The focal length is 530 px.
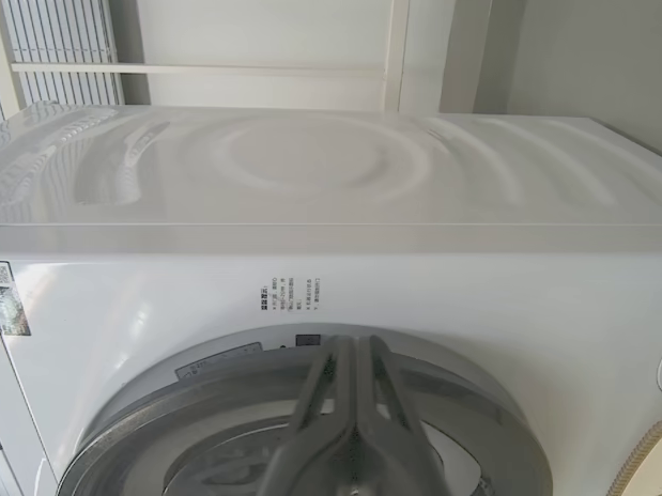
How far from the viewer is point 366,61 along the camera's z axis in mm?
1314

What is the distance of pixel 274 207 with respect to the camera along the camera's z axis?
0.476 m

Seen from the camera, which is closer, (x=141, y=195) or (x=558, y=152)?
(x=141, y=195)

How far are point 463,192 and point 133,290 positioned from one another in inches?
12.54

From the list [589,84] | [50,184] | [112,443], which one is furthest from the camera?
[589,84]

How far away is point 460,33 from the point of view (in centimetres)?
126.3

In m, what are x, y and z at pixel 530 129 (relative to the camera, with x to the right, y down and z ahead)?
(0.277, -0.164, 0.746)

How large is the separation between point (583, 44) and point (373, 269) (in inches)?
28.03

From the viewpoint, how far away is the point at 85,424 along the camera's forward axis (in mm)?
448

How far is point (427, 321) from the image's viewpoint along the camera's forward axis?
42.8 cm

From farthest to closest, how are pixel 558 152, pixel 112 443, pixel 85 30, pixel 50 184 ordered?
pixel 85 30
pixel 558 152
pixel 50 184
pixel 112 443

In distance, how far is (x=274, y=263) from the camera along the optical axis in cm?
40.5

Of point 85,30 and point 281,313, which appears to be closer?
point 281,313

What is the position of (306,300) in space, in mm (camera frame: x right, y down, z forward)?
(-21, 42, 413)

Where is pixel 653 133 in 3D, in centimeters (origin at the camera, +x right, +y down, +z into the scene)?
(43.2, -15.4, 71.1)

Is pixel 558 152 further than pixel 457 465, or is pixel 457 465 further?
pixel 558 152

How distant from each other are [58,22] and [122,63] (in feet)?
0.520

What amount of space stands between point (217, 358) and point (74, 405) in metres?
0.139

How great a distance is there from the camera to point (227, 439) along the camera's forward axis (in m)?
0.427

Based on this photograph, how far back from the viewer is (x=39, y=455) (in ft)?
1.555

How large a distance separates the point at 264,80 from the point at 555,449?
108.7 centimetres

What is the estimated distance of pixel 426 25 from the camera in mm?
1296

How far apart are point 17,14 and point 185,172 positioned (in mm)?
991
